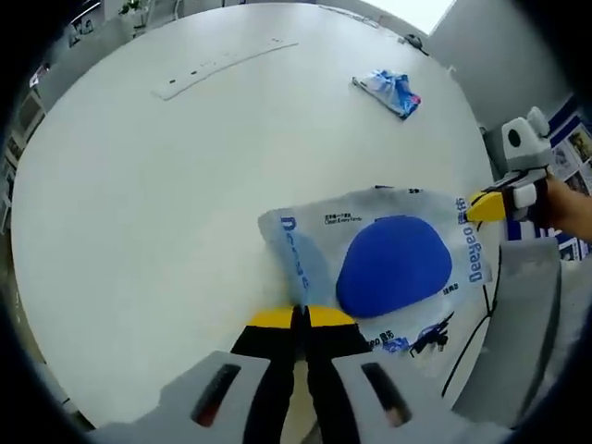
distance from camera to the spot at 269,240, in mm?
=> The spot at 269,240 sits about 138 mm away.
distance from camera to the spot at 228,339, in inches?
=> The spot at 228,339 sits about 4.3 in away.
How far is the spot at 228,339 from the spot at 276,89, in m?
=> About 0.263 m.
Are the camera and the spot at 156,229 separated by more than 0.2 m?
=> No.
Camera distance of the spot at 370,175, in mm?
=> About 185 mm from the camera.
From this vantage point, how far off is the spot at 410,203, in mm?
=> Close to 148 mm.
